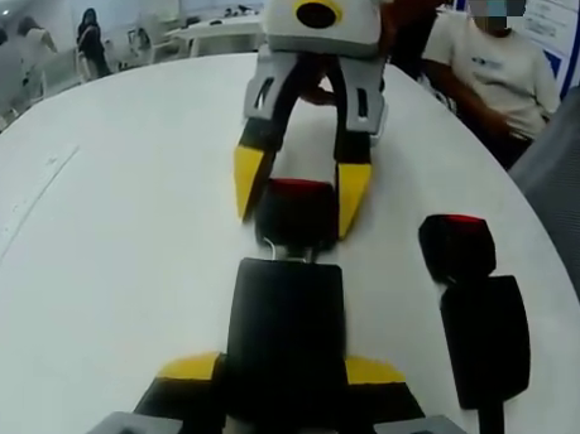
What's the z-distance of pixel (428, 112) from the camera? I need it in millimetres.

368

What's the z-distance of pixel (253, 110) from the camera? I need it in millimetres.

177

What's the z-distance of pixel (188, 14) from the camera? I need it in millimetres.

2902

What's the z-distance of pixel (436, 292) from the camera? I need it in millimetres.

150

